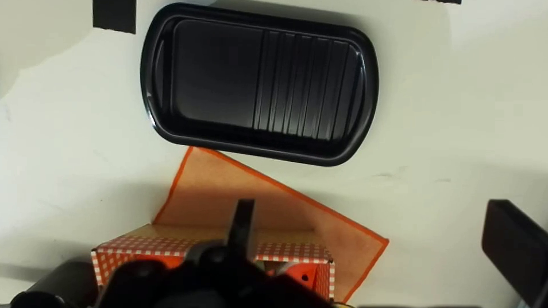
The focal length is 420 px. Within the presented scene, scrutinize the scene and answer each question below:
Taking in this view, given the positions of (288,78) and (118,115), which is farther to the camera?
(118,115)

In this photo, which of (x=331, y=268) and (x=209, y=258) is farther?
(x=331, y=268)

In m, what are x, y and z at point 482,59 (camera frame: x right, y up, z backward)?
(0.222, 0.100, -0.446)

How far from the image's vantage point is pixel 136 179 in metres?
0.55

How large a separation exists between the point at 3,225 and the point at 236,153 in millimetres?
358

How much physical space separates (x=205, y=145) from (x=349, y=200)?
189 mm

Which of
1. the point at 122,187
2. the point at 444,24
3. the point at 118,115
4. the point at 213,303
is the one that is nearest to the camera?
the point at 213,303

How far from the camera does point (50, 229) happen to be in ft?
1.94

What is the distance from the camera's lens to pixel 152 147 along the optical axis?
0.53 m

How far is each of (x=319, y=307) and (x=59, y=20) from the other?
0.51m

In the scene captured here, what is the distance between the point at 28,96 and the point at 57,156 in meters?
0.08

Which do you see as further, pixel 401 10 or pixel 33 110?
pixel 33 110

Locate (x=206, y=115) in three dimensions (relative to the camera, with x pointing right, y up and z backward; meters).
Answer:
(-0.080, 0.045, -0.503)

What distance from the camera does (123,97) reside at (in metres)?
0.51

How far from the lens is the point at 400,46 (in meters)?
0.45

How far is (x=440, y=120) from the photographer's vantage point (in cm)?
47.3

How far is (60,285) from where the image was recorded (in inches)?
21.15

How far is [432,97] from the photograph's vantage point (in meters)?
0.47

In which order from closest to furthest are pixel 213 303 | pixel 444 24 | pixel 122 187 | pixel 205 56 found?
pixel 213 303
pixel 444 24
pixel 205 56
pixel 122 187

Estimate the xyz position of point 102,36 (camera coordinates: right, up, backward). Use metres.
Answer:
(-0.195, 0.134, -0.490)

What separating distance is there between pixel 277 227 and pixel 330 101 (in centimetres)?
18.0

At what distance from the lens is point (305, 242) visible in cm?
49.2

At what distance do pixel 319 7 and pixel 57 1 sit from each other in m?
0.29
